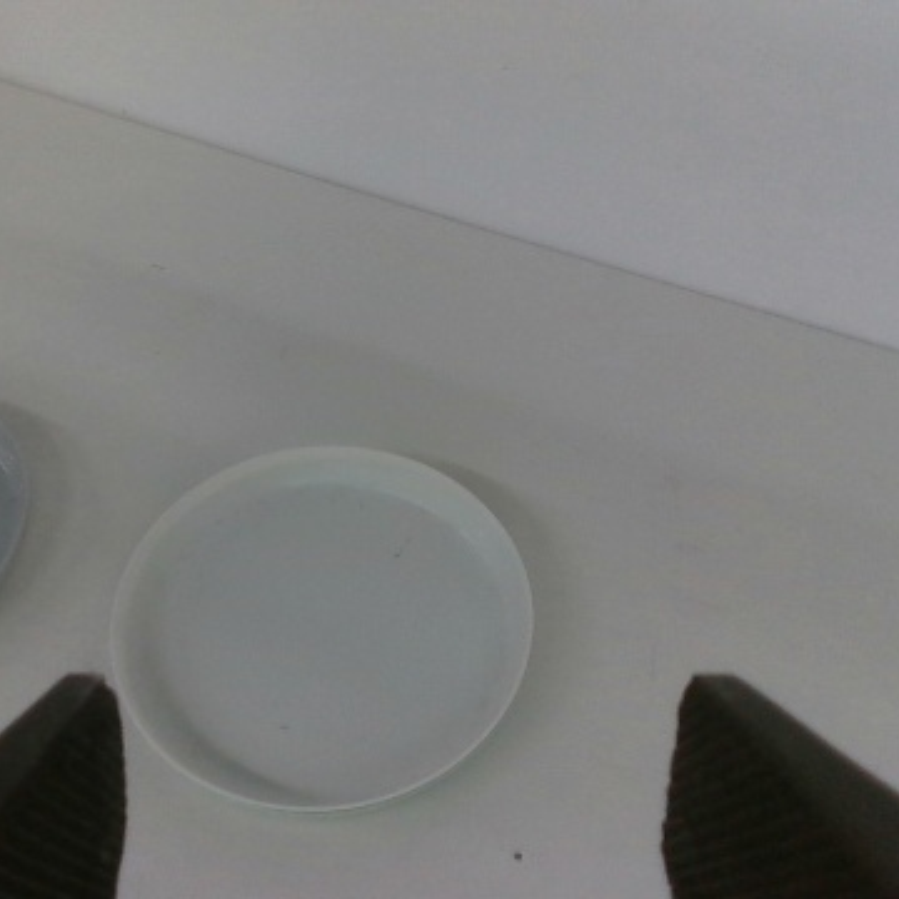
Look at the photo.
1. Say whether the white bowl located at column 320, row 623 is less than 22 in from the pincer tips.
yes
